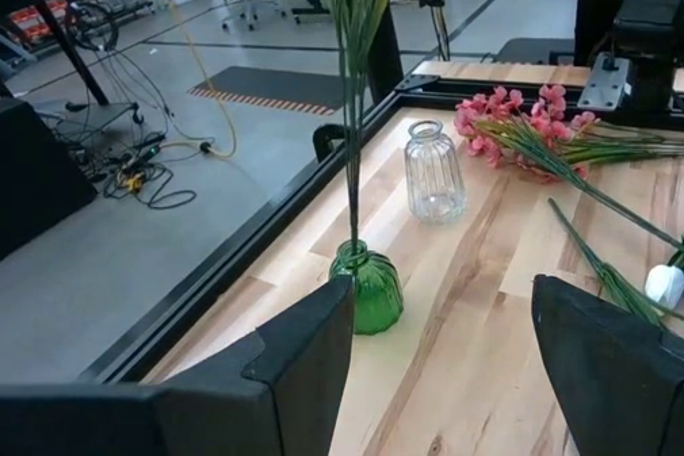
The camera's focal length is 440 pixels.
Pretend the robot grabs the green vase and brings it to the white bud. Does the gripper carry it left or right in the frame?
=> Right
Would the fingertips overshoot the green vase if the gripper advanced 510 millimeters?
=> Yes
